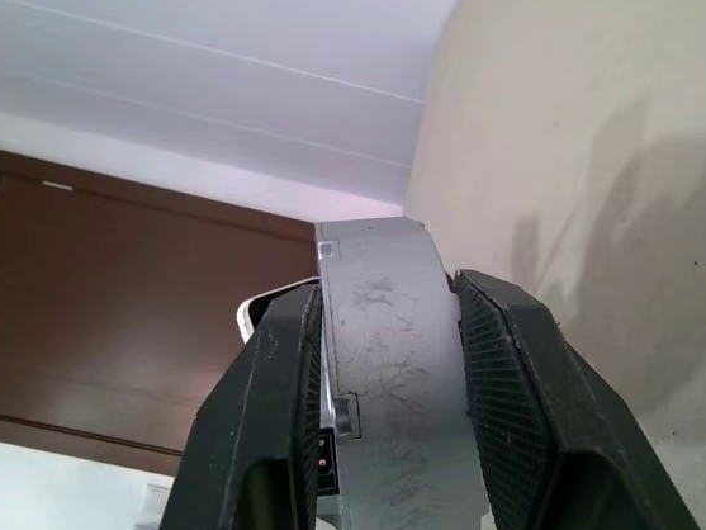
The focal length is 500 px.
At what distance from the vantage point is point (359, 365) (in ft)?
0.301

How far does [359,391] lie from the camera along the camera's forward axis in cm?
9.1

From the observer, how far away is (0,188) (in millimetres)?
1251

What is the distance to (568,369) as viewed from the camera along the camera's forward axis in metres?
0.068

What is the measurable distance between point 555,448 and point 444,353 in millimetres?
34

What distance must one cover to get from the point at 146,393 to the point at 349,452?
1.260 m

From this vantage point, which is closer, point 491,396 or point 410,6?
point 491,396

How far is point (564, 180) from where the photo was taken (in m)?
0.272

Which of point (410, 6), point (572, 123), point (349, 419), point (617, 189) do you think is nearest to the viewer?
point (349, 419)

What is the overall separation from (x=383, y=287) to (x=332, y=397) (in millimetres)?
23

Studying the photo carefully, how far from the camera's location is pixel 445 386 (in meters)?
0.091

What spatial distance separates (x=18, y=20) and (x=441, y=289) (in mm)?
1157

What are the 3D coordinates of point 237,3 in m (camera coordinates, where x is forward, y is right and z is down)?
(0.822, -0.194, -0.441)

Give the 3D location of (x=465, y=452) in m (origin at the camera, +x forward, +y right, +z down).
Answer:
(0.091, 0.020, 0.034)

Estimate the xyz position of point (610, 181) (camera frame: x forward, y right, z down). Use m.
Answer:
(0.228, 0.117, -0.038)

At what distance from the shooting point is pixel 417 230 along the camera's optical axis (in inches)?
4.46

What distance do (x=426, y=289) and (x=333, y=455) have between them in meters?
0.038

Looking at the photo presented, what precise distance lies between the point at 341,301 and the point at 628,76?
209 millimetres

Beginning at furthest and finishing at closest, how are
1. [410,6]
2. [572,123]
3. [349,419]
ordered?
1. [410,6]
2. [572,123]
3. [349,419]

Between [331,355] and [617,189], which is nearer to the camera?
[331,355]

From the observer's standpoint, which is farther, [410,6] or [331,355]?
[410,6]

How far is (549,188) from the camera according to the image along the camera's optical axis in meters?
0.291

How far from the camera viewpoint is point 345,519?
0.090m
